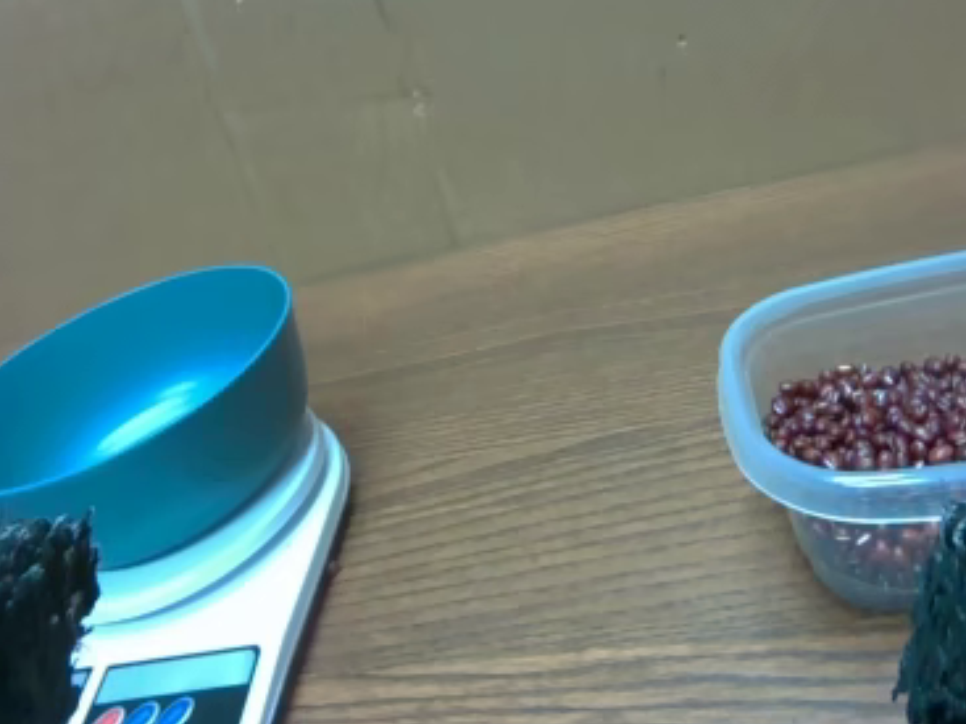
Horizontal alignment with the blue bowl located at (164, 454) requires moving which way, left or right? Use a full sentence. In this image, the blue bowl located at (164, 454) sits on the gripper's left.
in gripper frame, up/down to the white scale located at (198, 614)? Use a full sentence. Relative to where the jaws point in the wrist view, the white scale located at (198, 614) is 8 in down.
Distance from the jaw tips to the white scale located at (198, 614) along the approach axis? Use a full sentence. Depth-wise, along the approach, the white scale located at (198, 614) lies in front of the fingers by 7 in.
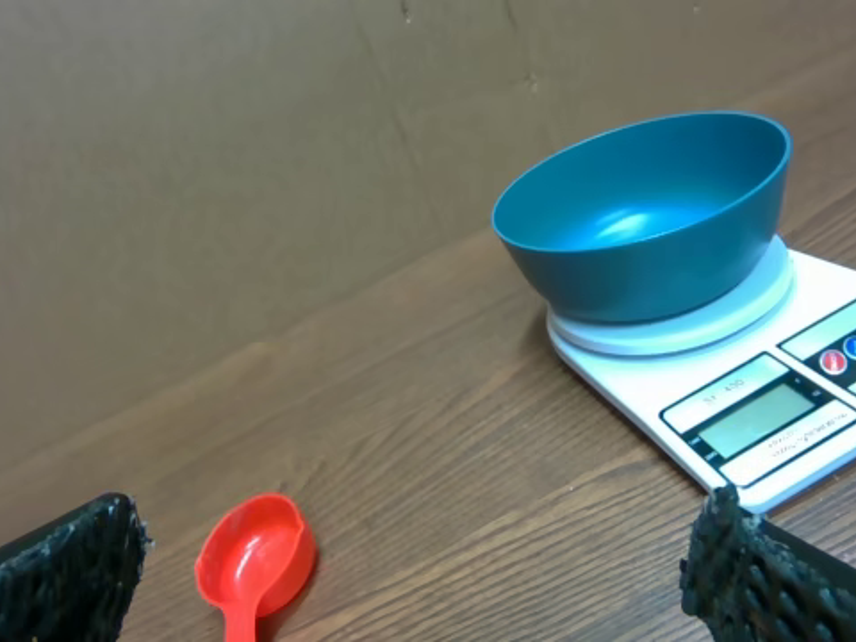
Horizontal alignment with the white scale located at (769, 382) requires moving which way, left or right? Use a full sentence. In this image, the white scale located at (769, 382) sits on the gripper's right.
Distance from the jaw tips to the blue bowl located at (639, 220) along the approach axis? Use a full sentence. Depth-wise, along the approach, the blue bowl located at (639, 220) lies in front of the fingers by 13 in.
